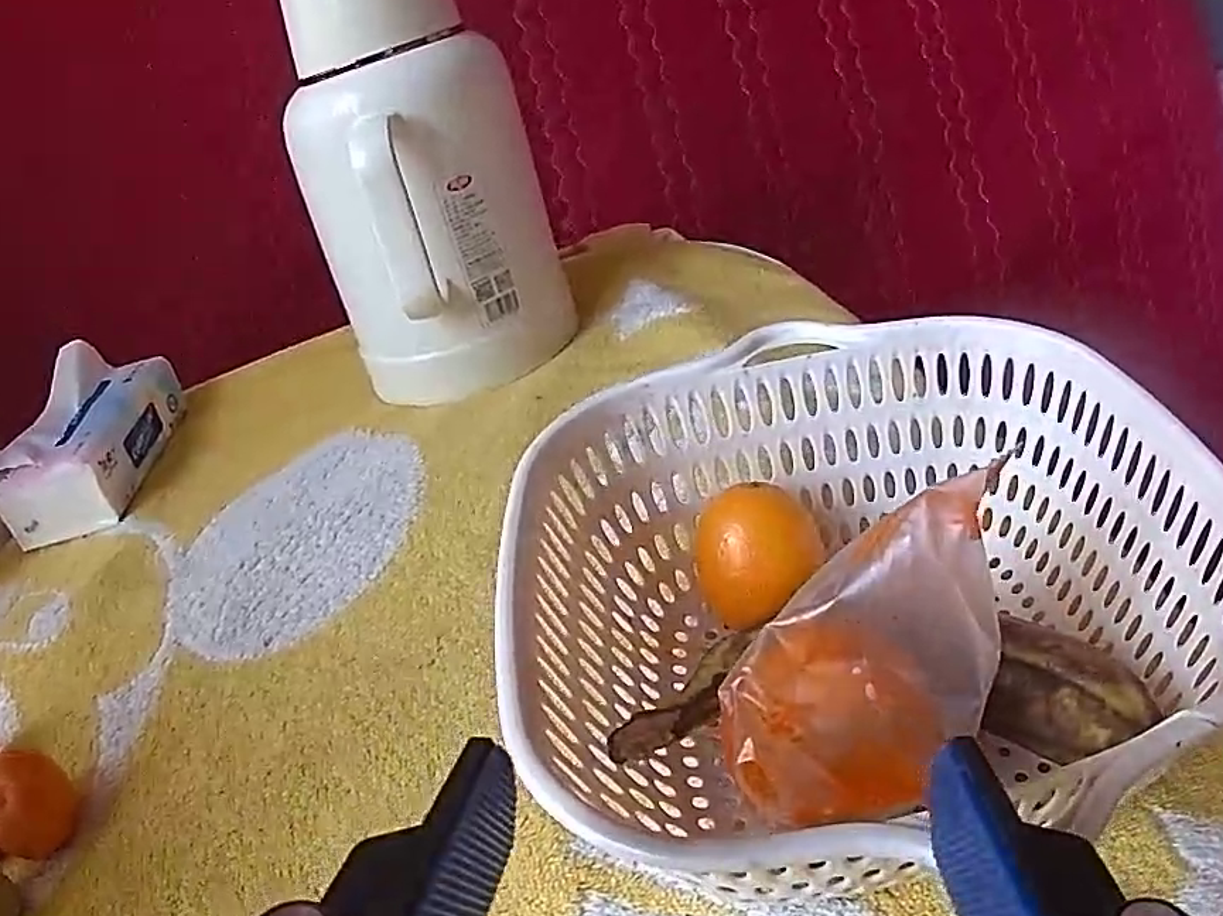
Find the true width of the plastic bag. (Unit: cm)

around 4.4 centimeters

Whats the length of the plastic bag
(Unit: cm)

around 6.5 centimeters

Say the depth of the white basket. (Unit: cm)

around 21.8 centimeters

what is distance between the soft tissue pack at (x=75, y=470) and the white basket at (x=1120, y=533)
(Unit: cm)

around 49.8 centimeters

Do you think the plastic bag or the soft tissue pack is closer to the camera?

the plastic bag

